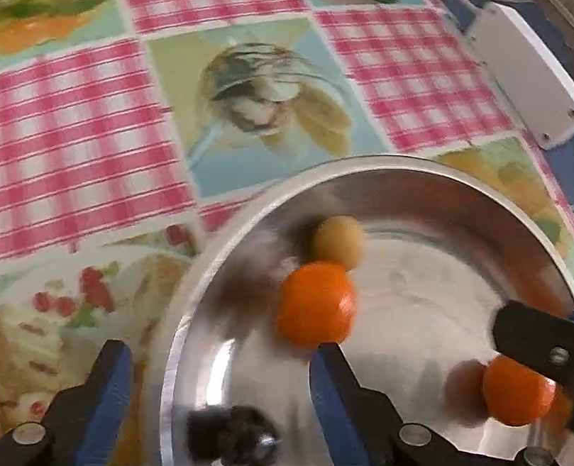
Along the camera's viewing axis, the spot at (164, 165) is 8.3 in out.
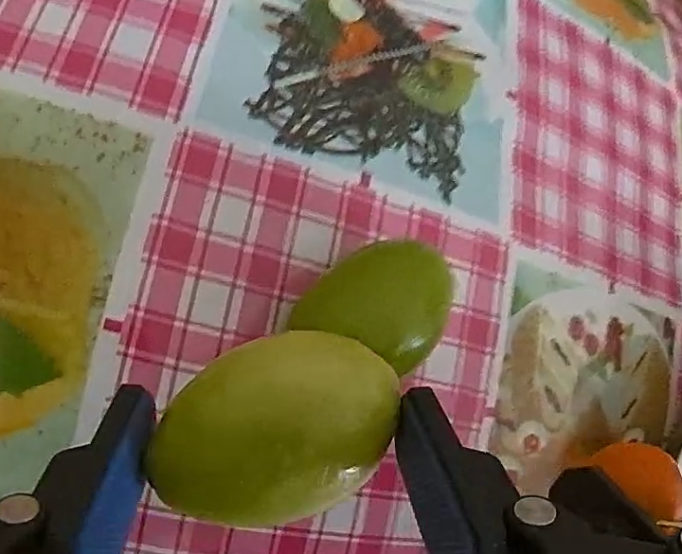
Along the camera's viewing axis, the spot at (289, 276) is 6.7 in out.
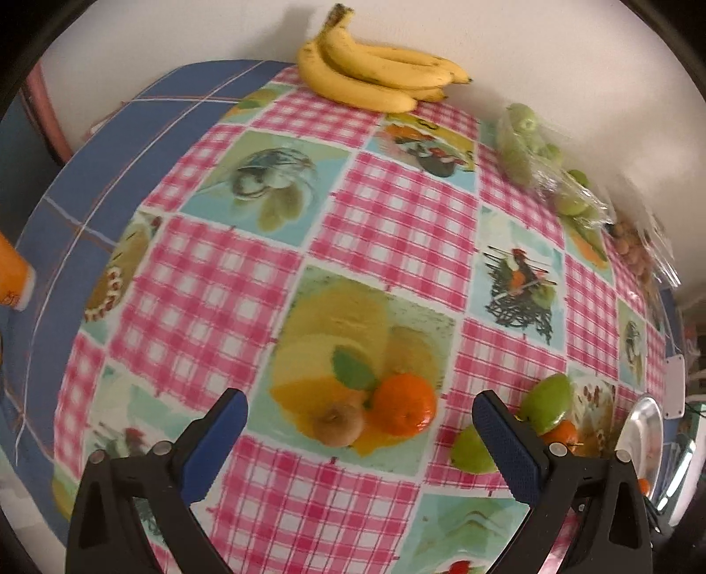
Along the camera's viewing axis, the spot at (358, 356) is 6.7 in out.
